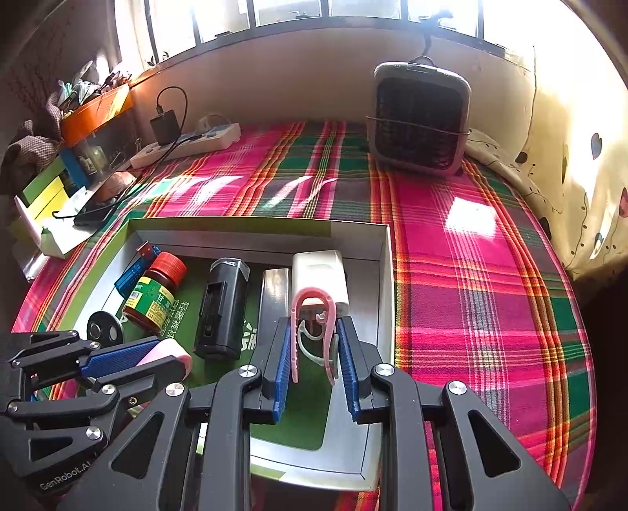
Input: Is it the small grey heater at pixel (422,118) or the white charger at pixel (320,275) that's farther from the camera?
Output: small grey heater
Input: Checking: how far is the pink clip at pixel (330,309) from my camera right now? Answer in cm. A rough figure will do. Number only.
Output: 11
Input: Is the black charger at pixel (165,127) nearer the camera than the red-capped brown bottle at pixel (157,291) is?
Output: no
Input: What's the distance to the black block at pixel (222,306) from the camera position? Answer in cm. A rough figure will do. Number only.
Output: 13
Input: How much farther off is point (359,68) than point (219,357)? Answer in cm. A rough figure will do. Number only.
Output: 19
